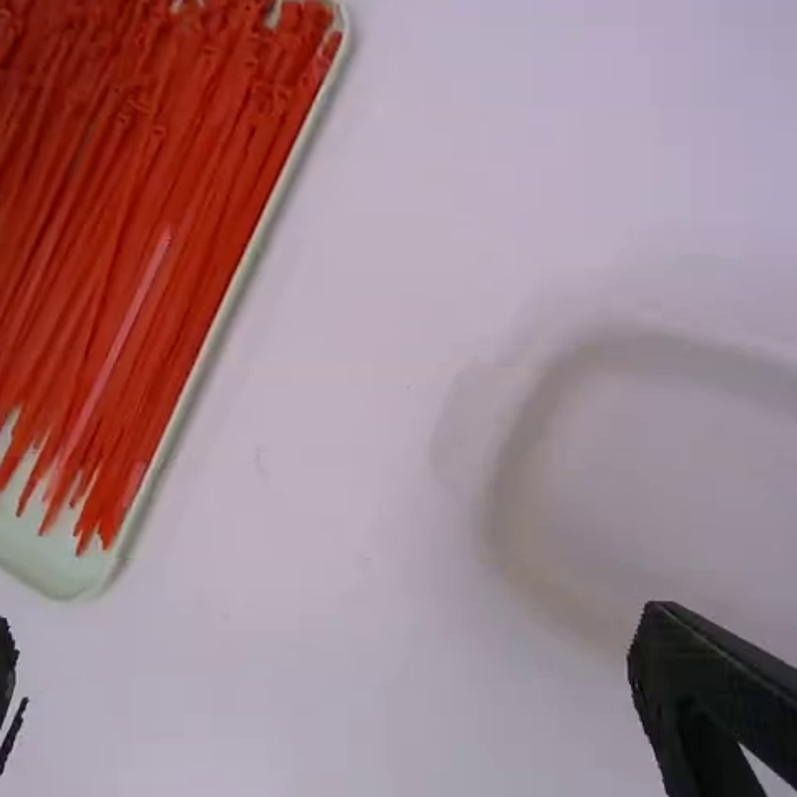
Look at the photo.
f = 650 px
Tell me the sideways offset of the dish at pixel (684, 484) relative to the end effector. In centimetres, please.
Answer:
right: 16.1 centimetres
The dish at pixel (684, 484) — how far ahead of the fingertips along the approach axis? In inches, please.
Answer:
6.9 inches
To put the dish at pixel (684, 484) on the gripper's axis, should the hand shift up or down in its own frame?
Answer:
down
